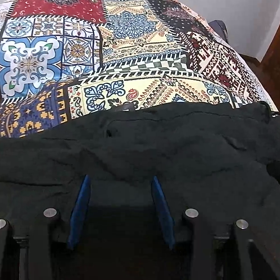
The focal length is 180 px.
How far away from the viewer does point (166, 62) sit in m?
0.287

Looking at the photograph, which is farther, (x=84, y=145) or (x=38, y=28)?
(x=38, y=28)

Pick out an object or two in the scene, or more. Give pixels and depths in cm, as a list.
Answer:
- large black garment (135, 152): 13.3 cm
- patchwork cover (78, 47): 29.1 cm

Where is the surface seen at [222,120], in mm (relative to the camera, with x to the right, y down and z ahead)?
(89, -20, 170)

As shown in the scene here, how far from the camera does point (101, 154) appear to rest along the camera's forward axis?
0.129 m

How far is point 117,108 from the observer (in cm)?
18.5

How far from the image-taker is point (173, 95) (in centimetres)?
19.5

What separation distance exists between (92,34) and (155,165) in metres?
0.321

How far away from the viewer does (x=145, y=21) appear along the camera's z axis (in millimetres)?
352

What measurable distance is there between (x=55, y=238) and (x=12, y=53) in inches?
12.62

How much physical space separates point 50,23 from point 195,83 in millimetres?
303

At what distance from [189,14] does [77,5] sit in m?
0.302

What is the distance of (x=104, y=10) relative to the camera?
355 millimetres

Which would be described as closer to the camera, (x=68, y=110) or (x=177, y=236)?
(x=177, y=236)

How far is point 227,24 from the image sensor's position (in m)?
1.246

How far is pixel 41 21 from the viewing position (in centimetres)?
25.1

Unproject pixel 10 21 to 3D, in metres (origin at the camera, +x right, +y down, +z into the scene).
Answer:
(-0.255, -0.245, 0.217)

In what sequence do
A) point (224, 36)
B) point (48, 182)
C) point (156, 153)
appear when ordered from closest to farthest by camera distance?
point (48, 182), point (156, 153), point (224, 36)
